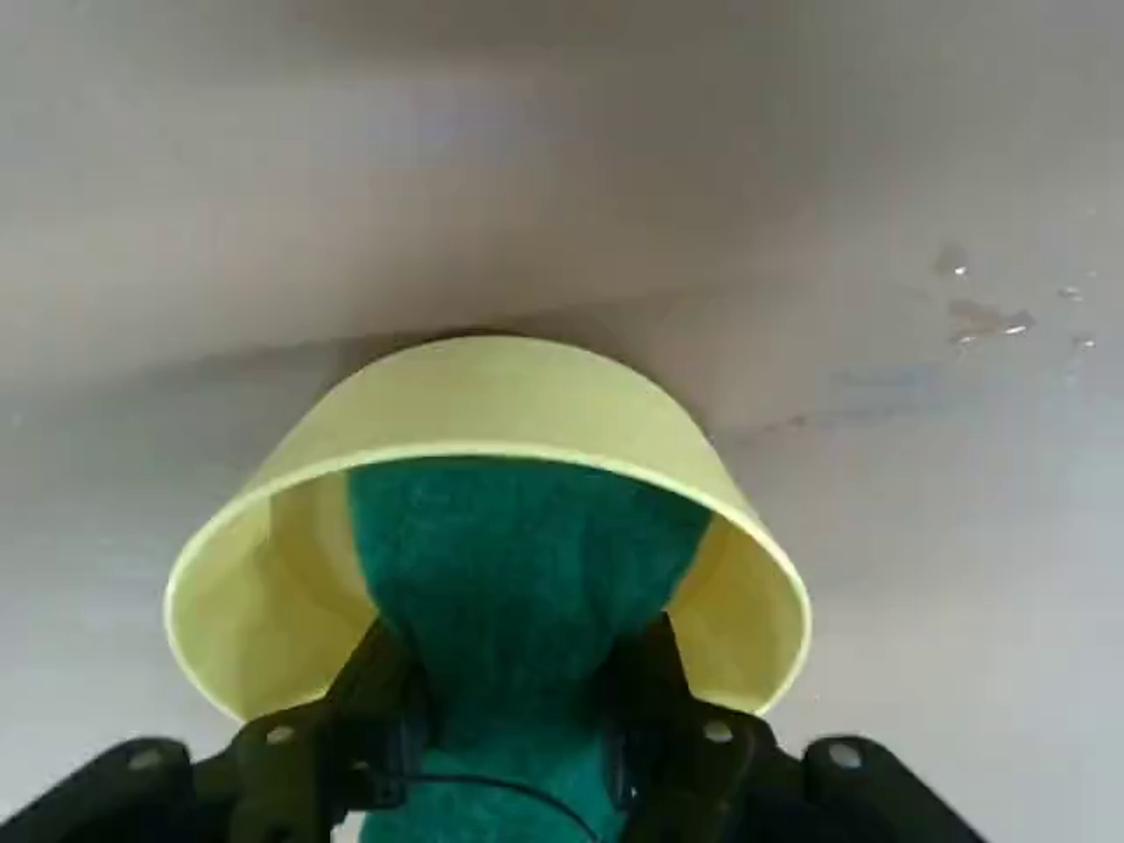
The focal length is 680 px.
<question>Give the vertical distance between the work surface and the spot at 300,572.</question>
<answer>1.7 cm</answer>
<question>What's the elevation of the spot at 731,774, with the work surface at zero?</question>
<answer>7.6 cm</answer>
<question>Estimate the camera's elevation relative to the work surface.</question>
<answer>11.4 cm</answer>
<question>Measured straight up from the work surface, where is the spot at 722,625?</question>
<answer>3.1 cm</answer>
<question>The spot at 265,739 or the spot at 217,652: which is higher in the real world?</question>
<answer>the spot at 265,739</answer>
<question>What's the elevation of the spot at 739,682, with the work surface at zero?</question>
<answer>4.2 cm</answer>
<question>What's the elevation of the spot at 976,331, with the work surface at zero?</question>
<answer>0.0 cm</answer>
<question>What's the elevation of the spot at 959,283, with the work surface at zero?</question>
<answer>0.0 cm</answer>
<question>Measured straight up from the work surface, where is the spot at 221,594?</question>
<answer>3.3 cm</answer>
